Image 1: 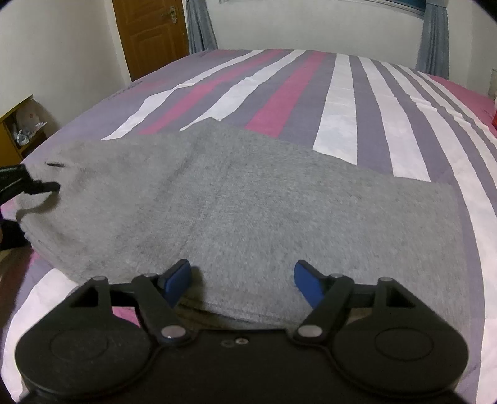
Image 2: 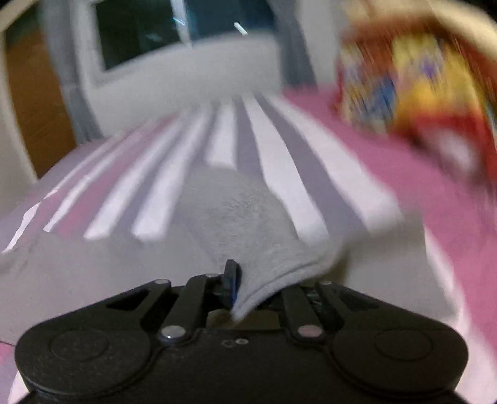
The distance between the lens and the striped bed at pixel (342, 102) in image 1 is 36.6 centimetres.
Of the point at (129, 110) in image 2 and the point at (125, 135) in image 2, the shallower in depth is the point at (125, 135) in image 2.
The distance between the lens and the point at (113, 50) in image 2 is 140.3 centimetres.
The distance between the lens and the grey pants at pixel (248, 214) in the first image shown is 19.8 centimetres.
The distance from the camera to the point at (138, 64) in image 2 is 149.9 centimetres.
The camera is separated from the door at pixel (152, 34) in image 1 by 160.1 centimetres.
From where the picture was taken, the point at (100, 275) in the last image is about 23.6 centimetres away.
